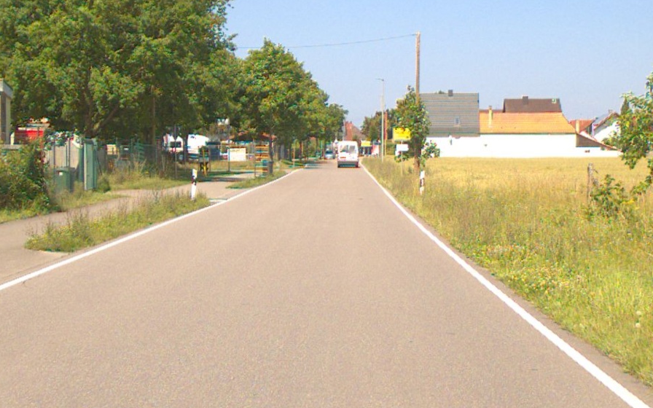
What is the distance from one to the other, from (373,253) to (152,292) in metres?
6.18

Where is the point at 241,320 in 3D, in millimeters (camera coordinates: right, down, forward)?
(-795, 1037, 11066)

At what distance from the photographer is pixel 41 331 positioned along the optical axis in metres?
10.3

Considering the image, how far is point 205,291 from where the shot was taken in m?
13.6

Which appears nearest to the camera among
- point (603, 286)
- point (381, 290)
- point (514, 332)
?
point (514, 332)

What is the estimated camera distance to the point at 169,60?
56320mm

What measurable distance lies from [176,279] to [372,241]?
721cm

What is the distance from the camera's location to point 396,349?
31.2 feet

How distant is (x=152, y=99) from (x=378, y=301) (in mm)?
52429

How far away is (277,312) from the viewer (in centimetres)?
1177

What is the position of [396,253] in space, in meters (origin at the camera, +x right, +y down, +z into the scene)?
(1.13, 0.75, 18.91)

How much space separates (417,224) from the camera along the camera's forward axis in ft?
87.4

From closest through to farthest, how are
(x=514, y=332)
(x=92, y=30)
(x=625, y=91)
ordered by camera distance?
(x=514, y=332) < (x=625, y=91) < (x=92, y=30)

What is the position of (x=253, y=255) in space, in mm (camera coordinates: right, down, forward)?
(-1139, 759, 18278)

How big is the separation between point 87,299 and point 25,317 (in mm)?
1427

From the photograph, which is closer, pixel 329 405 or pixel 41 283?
pixel 329 405

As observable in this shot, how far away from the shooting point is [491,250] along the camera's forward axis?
17.3 meters

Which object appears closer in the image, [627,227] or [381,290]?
[381,290]

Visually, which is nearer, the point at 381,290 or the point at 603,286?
the point at 603,286

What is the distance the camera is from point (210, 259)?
17.5 metres

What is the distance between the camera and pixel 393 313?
11.7 metres

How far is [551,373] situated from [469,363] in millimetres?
673

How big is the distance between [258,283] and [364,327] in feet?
12.9
